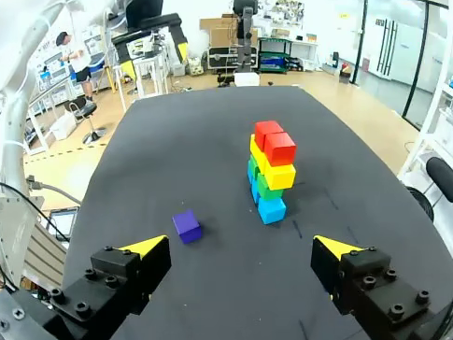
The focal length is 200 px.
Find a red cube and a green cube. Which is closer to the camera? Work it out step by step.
Red cube: pixel (280, 148), depth ~ 22.8 cm
Green cube: pixel (265, 192), depth ~ 26.6 cm
Compare the depths: 22.8 < 26.6
Closer: red cube
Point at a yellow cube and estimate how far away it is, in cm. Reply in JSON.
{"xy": [280, 177], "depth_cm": 24.0}
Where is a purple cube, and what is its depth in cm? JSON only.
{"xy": [187, 225], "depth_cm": 24.1}
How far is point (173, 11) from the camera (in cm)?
263.9
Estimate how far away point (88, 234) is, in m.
0.236
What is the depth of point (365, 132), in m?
2.058
